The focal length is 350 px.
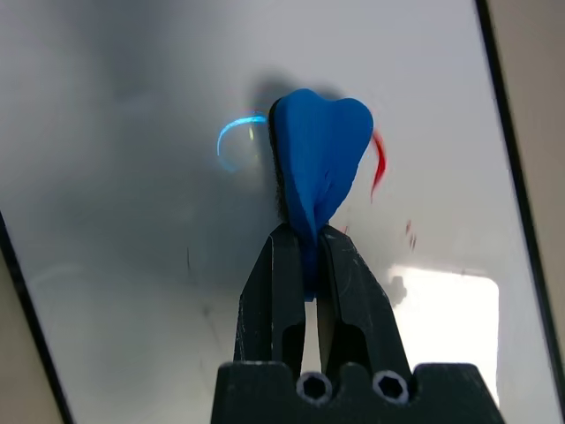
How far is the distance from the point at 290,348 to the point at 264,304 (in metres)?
0.012

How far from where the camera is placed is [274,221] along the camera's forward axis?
161mm

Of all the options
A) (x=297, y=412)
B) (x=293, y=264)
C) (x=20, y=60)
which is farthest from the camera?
(x=20, y=60)

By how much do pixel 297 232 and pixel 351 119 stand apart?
0.046 meters

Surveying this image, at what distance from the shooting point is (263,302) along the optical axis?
0.277ft

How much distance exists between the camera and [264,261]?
0.329 feet

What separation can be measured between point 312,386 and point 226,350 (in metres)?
0.110

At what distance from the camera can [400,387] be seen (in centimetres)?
6.2

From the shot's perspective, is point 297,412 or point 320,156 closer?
point 297,412

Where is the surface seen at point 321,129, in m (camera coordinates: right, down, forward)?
(0.015, -0.029, 0.122)

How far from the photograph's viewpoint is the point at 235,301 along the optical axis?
0.534ft

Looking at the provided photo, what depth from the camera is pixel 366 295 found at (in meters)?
0.086

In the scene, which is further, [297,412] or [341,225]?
[341,225]

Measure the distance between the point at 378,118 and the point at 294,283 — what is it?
0.098 meters

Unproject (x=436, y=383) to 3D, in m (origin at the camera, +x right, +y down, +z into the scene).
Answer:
(0.028, 0.031, 0.061)

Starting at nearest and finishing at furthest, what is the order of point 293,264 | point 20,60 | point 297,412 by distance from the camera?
1. point 297,412
2. point 293,264
3. point 20,60

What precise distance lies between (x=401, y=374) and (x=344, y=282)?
27 millimetres

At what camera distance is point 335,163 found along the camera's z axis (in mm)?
124

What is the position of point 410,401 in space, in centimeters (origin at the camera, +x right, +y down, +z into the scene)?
(2.3, 3.3, 5.9)

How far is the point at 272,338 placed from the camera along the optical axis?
7.3 centimetres

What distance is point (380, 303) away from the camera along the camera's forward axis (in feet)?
0.274

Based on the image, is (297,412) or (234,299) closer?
(297,412)
